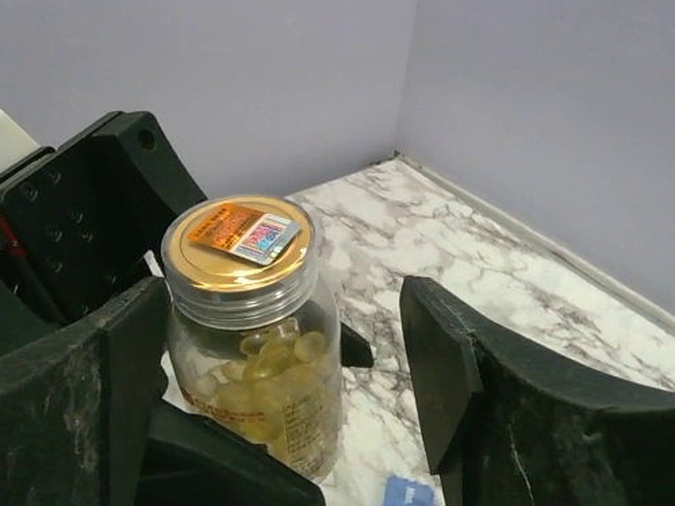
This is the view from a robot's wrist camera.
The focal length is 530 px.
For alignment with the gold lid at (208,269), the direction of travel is left.
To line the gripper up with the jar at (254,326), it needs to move 7 millimeters left.
